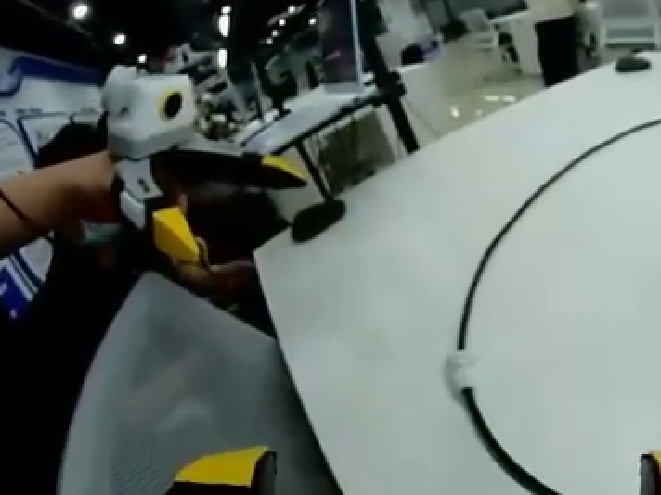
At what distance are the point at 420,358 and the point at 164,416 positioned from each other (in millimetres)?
217

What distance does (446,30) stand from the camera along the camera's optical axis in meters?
5.109

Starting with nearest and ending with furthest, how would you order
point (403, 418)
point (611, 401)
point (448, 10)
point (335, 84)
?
point (611, 401) → point (403, 418) → point (335, 84) → point (448, 10)

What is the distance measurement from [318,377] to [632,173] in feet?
1.411

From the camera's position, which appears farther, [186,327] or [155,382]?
[186,327]

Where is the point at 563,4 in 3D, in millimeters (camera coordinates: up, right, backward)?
(2226, 1852, -2524)

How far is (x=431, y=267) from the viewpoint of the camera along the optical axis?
1.341 ft

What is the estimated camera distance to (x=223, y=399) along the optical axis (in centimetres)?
31.4

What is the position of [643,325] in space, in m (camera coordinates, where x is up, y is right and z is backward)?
(-0.057, 0.224, -0.215)

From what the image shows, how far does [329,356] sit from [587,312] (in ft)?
0.784

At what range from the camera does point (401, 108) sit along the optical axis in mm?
831

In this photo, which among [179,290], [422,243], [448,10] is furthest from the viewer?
[448,10]

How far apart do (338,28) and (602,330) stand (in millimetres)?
714

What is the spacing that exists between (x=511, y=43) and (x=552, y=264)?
4488 millimetres

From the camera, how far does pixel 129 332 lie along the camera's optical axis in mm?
314

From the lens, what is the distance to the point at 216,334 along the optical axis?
389 millimetres

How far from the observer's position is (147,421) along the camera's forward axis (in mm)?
254

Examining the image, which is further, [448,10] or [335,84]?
[448,10]

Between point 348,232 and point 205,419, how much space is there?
360mm

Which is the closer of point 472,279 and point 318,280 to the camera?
point 472,279

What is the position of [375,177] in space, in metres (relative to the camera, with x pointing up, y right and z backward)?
(0.131, 0.082, -0.723)

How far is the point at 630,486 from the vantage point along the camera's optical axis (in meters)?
0.139

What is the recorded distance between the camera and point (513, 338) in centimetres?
27.7
